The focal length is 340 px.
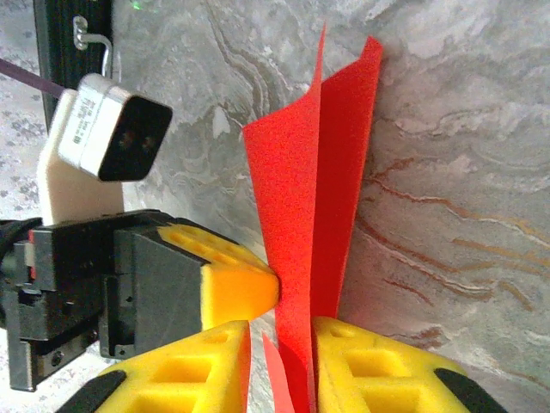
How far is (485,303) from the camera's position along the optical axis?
0.087 m

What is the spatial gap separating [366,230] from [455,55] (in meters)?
0.058

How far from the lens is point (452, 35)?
0.086 metres

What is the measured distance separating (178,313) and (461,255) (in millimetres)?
112

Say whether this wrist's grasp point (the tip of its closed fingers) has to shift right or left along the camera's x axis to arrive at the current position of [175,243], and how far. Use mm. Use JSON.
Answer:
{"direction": "left", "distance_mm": 46}

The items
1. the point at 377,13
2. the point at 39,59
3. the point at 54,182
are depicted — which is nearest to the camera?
the point at 377,13

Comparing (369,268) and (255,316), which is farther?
(255,316)

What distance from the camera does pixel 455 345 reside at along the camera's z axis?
0.095 meters

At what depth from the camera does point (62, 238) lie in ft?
0.424

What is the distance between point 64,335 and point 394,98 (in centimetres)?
16.1

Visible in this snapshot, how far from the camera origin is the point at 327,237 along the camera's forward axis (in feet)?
0.411

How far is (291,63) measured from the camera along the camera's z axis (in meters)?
0.139

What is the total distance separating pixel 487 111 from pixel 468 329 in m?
0.058

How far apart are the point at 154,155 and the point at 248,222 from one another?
2.40 inches

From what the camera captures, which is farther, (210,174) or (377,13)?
(210,174)

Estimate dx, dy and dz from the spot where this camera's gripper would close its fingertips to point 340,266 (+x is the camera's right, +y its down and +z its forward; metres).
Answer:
(0.022, -0.014, 0.029)

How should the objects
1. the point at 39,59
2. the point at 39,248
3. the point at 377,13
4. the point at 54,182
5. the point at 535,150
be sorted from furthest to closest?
the point at 39,59, the point at 54,182, the point at 39,248, the point at 377,13, the point at 535,150

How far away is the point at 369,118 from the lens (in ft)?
0.350

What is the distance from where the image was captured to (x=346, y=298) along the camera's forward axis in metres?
0.128

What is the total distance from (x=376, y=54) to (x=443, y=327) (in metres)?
0.084

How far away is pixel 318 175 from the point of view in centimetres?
12.5

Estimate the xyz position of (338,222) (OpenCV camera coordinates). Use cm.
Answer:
(2.2, 0.6, 12.1)

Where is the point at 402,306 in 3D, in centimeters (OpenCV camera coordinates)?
(4.1, 3.2, 10.8)

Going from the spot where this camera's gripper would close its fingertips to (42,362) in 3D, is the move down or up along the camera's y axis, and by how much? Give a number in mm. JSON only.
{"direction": "down", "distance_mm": 27}

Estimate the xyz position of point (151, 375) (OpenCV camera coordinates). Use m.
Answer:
(-0.024, 0.032, 0.064)

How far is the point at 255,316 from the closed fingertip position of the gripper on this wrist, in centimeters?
6.2

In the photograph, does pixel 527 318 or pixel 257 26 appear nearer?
pixel 527 318
